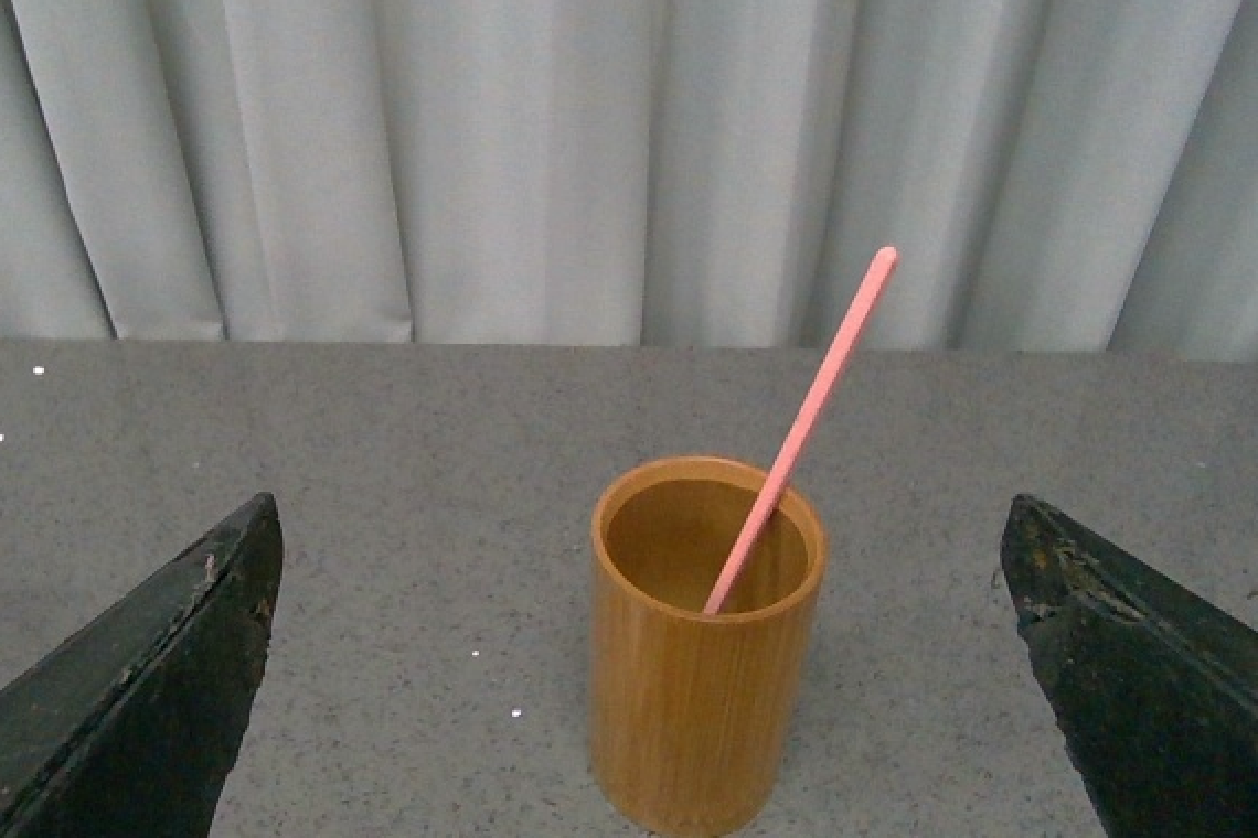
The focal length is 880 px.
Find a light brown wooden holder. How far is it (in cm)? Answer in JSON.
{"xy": [691, 689], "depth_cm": 29.7}
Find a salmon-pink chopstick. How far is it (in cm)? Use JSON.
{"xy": [883, 265], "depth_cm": 31.0}
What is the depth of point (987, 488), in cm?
52.3
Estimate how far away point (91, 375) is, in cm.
62.3
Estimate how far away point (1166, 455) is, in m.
0.55
